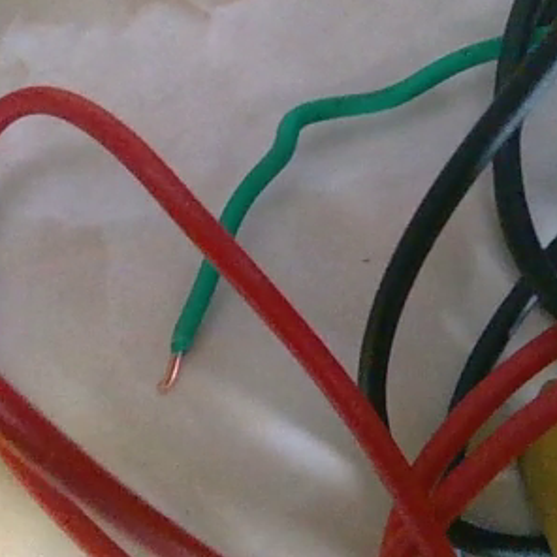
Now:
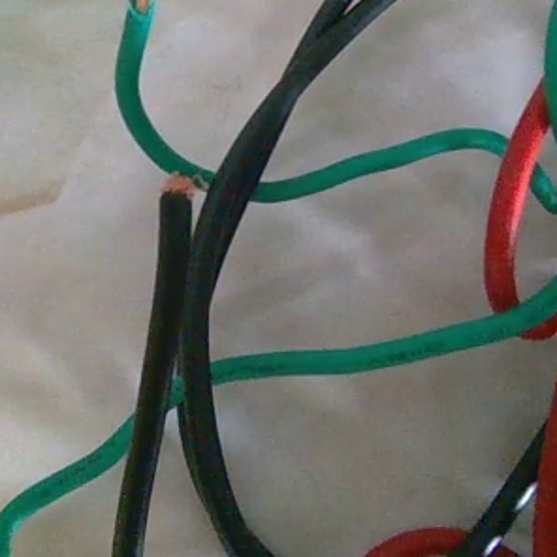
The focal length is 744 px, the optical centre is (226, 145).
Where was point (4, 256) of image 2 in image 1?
out of view
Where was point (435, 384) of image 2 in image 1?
out of view
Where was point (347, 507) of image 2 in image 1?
out of view
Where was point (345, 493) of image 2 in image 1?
out of view
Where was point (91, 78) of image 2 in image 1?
out of view
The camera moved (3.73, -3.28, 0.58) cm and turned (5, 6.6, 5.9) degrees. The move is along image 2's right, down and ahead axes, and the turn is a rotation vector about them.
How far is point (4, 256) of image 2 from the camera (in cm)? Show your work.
Match in image 1: out of view, so can't triangulate
Estimated depth ~ 10.3 cm
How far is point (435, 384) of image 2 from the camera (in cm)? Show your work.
Match in image 1: out of view, so can't triangulate
Estimated depth ~ 10.0 cm
